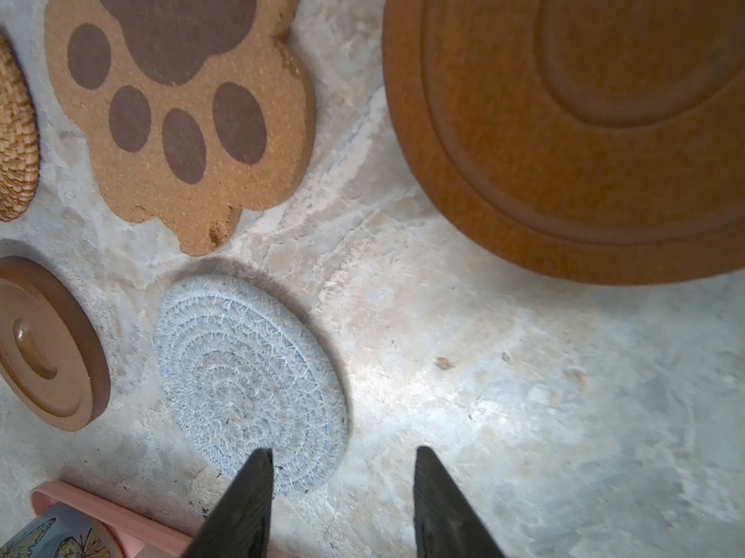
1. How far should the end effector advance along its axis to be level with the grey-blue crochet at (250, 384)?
About 57 millimetres.
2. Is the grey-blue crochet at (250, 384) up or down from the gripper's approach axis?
Down.
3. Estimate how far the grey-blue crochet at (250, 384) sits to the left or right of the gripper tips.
Left 36 millimetres.
